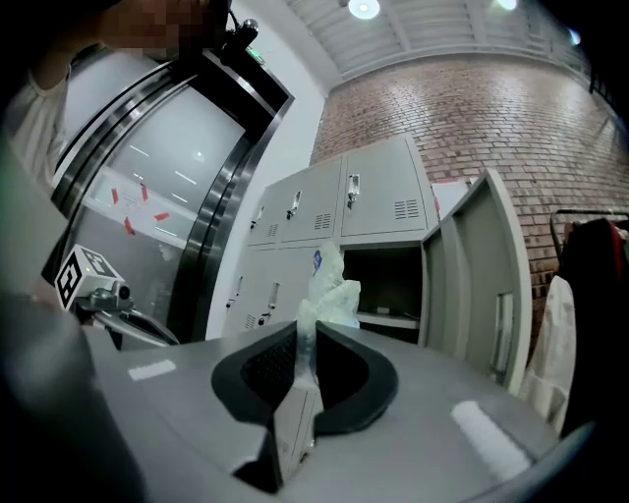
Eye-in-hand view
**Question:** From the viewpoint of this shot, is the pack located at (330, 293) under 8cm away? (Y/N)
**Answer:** N.

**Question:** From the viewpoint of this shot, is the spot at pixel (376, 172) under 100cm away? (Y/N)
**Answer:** Y.

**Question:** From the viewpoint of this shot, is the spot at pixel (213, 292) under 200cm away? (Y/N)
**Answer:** Y.

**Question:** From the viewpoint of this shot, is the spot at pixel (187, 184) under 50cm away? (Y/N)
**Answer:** N.

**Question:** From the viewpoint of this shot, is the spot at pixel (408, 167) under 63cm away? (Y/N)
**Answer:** Y.

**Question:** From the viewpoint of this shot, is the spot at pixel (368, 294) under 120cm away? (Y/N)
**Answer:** Y.

